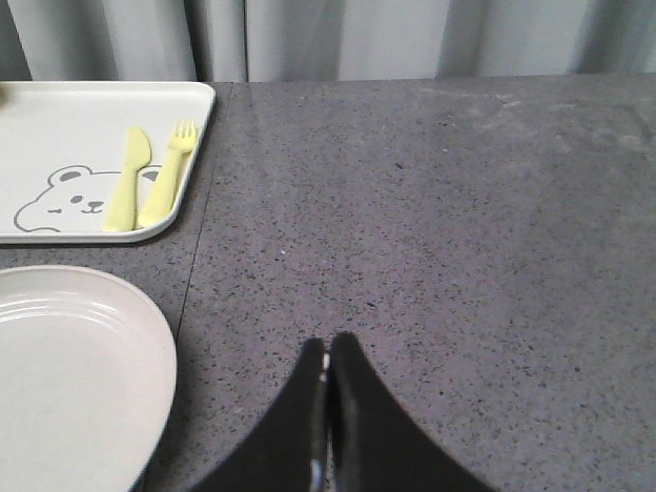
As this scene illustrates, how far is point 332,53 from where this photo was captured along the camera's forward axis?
622mm

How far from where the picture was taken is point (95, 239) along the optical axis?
0.380 m

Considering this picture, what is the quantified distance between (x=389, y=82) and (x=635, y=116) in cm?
26.6

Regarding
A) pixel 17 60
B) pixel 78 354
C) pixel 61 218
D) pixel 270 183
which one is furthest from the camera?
pixel 17 60

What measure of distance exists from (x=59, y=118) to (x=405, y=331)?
1.385 ft

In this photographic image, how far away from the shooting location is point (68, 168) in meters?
0.457

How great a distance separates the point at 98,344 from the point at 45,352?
30mm

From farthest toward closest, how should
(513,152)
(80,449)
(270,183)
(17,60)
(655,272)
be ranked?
(17,60) → (513,152) → (270,183) → (655,272) → (80,449)

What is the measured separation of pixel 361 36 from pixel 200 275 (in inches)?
15.11

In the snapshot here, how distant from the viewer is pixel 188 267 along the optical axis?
37.0 cm

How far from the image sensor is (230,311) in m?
0.340

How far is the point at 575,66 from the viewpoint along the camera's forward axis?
0.647 m

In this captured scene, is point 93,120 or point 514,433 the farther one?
point 93,120

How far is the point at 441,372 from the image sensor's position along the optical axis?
0.304m

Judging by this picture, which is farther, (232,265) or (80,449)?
(232,265)

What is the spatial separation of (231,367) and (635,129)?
1.540ft

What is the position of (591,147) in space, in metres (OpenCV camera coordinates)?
(0.254, -0.095, 0.502)

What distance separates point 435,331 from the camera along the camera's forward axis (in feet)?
1.074

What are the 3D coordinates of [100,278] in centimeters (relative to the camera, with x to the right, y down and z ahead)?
(-14.2, 2.0, 32.6)

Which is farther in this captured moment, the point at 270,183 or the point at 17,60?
the point at 17,60

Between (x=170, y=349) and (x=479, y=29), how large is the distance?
53.2cm

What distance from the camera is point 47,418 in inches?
11.10

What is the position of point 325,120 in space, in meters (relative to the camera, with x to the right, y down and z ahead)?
(-0.003, -0.132, 0.541)
